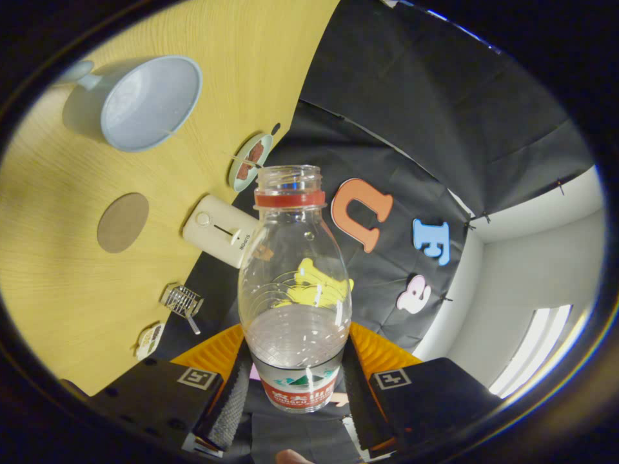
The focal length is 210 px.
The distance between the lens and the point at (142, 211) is 0.243 metres.
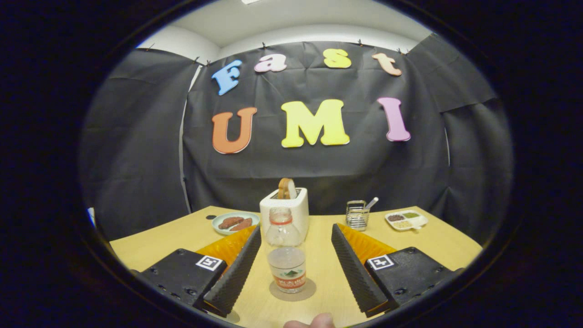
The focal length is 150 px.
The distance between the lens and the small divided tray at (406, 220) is 0.387 metres.
